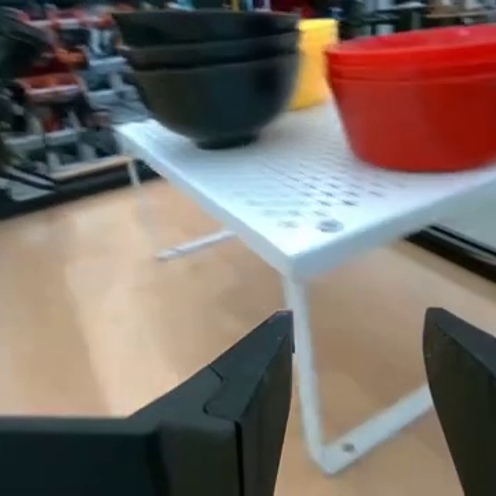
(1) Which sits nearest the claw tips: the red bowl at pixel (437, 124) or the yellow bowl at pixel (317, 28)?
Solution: the red bowl
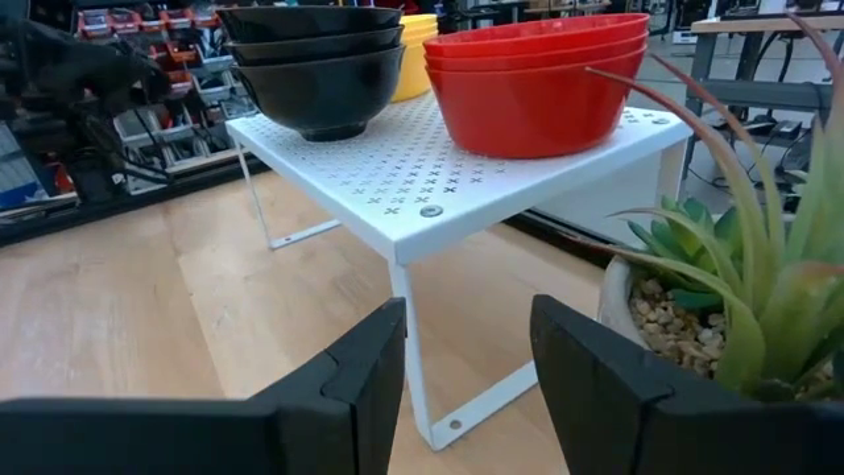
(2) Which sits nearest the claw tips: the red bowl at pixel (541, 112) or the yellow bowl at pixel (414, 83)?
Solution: the red bowl
